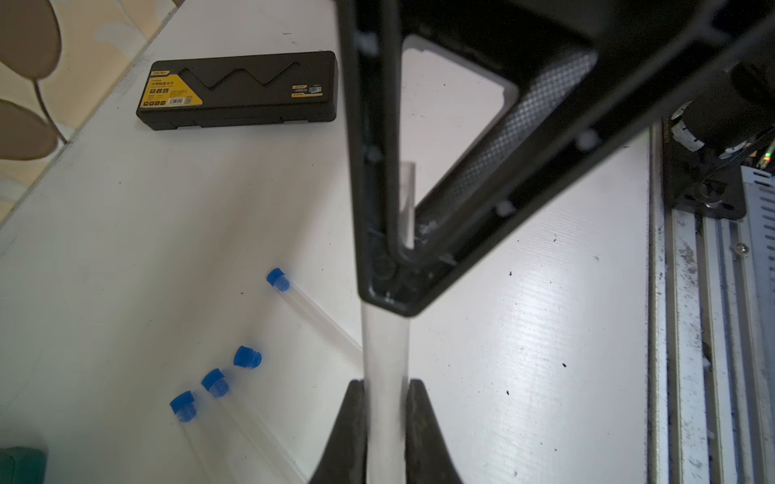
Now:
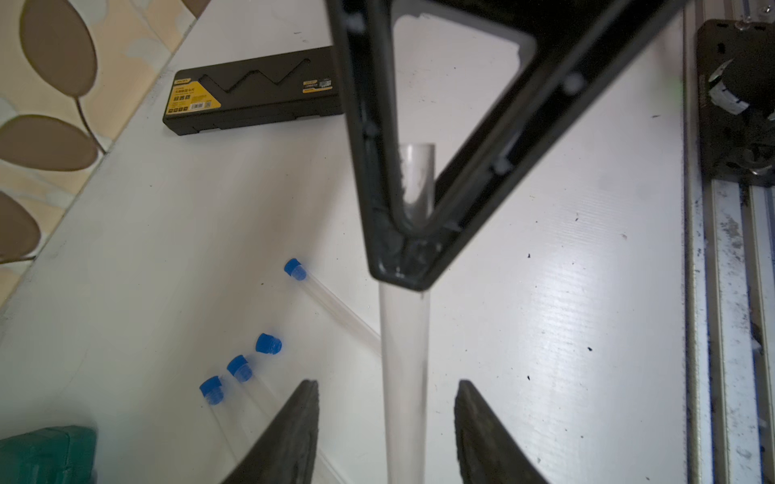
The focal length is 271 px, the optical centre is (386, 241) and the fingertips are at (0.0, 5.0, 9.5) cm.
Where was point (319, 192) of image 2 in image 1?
[305, 200]
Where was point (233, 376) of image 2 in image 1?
[208, 391]
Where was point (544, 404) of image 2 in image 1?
[521, 419]
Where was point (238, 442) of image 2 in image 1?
[211, 462]
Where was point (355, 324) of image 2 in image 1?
[339, 338]
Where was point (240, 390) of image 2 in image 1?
[215, 406]
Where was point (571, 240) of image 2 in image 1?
[549, 260]
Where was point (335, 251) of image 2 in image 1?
[320, 261]
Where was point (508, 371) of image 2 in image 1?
[489, 386]
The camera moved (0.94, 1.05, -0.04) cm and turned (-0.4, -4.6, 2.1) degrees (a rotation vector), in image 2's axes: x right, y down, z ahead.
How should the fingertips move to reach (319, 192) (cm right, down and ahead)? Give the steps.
Same point in image 1: (305, 200)
Lens distortion: small
Corrected for the turn = (305, 200) rotated by (0.4, 4.6, -2.1) degrees = (327, 201)
Parallax in y = 201 − 192 = 9 px, too small to triangulate
Depth by eye ≈ 31.8 cm
Right of the camera ≈ -7.9 cm
Down from the camera ≈ -5.4 cm
Offset = (right, down, depth) − fingertips = (-7.9, -5.4, 31.8) − (0.0, 5.0, 9.5) = (-7.9, -10.4, 22.3) cm
Between the fingers? no
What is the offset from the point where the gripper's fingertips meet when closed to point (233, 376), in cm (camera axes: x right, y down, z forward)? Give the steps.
Same point in image 1: (208, 391)
Lens distortion: small
Corrected for the turn = (208, 391) rotated by (0.4, 4.6, -2.1) degrees = (243, 387)
Parallax in y = 387 − 376 = 11 px
Pixels from centre = 387 − 241 = 146 px
Depth = (focal length × move down − pixels from centre × move ahead) ÷ parallax = (271 × 1.05 − 146 × (-0.04)) ÷ 11 = (284.55 − (-5.84)) ÷ 11 = 290.39 ÷ 11 = 26.4 cm
Right of the camera ≈ -14.9 cm
Down from the camera ≈ 12.4 cm
Offset = (right, down, depth) − fingertips = (-14.9, 12.4, 26.4) − (0.0, 5.0, 9.5) = (-14.9, 7.4, 16.9) cm
Between the fingers? no
